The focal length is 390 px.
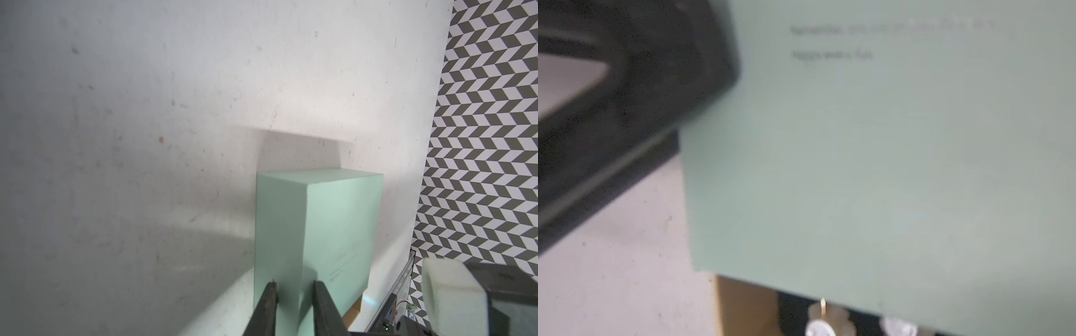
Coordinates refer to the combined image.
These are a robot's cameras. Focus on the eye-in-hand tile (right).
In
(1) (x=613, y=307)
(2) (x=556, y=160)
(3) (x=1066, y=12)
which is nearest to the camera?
(3) (x=1066, y=12)

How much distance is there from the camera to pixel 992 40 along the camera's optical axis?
0.051 m

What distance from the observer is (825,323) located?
9.3 centimetres

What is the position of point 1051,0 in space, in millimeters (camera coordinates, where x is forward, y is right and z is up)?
(45, 33, 21)

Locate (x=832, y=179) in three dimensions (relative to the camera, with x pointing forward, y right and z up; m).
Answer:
(0.068, 0.005, -0.002)

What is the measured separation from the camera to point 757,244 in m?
0.081

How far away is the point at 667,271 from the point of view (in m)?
0.147

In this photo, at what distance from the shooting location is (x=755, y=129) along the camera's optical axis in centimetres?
7.6

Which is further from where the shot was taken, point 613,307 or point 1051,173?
point 613,307

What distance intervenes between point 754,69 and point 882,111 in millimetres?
25

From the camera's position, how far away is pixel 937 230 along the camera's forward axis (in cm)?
6.0

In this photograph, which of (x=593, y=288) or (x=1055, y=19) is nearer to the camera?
(x=1055, y=19)

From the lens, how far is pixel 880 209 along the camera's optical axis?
0.065 meters

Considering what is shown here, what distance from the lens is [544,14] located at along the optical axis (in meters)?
0.069

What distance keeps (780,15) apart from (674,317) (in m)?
0.114

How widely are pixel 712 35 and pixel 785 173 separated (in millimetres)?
26
